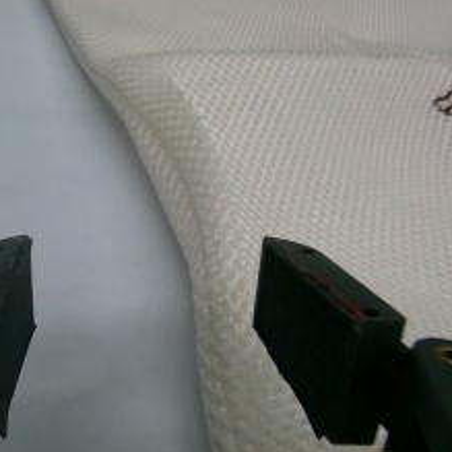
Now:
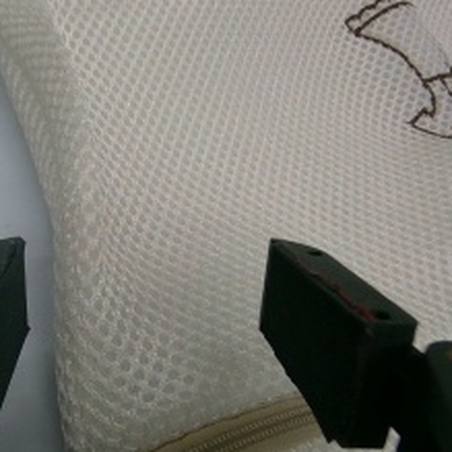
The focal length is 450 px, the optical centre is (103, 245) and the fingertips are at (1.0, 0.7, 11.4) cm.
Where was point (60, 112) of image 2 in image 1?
[197, 164]
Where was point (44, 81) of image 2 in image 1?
[178, 138]
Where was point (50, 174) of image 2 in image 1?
[185, 217]
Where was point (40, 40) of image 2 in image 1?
[172, 105]
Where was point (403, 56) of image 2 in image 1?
out of view
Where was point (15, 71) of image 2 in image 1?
[146, 134]
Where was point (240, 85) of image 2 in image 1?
[343, 152]
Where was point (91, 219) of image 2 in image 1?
[236, 254]
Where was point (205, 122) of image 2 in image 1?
[314, 183]
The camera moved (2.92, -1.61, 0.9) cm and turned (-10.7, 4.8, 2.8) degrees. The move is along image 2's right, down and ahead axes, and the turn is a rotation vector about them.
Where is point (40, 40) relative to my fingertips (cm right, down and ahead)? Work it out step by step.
Match in image 1: (172, 105)
Lens distortion: small
Corrected for the turn = (172, 105) rotated by (10.7, -4.8, -2.8) degrees = (128, 5)
Shift in x = 128 − 40 = 88 px
Pixels from centre = 128 − 103 = 25 px
Depth = (focal length × move right − pixels from centre × move ahead) ÷ shift = (450 × 2.92 − 25 × 0.9) ÷ 88 = (1314 − 22.5) ÷ 88 = 1291.5 ÷ 88 = 14.7 cm
Right of the camera = (x − centre x) × depth ÷ focal length = (40 − 103) × 14.7 ÷ 450 = -2.1 cm
Down from the camera = (y − centre y) × depth ÷ focal length = (40 − 245) × 14.7 ÷ 450 = -6.7 cm
Offset = (right, down, depth) − fingertips = (-2.1, -6.7, 14.7) − (1.0, 0.7, 11.4) = (-3.1, -7.4, 3.3) cm
Between the fingers? no
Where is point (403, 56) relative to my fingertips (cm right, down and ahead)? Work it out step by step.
Match in image 1: out of view, so can't triangulate
Depth ≈ 20.2 cm
Right of the camera ≈ 13.7 cm
Down from the camera ≈ -8.6 cm
Offset = (right, down, depth) − fingertips = (13.7, -8.6, 20.2) − (1.0, 0.7, 11.4) = (12.7, -9.3, 8.8) cm
Between the fingers? no
